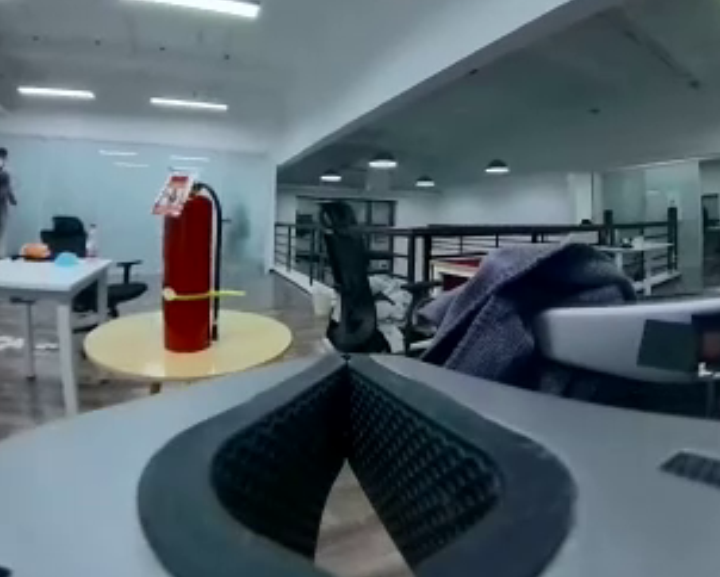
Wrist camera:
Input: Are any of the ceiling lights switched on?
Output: Yes, several are lit.
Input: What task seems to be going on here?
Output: The gripper may be about to approach the fire extinguisher on the round table, though it isn't holding anything yet.
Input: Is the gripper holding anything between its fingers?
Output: No, nothing is between them.
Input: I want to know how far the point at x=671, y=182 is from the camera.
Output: 546 centimetres
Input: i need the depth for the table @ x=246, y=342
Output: 108 centimetres
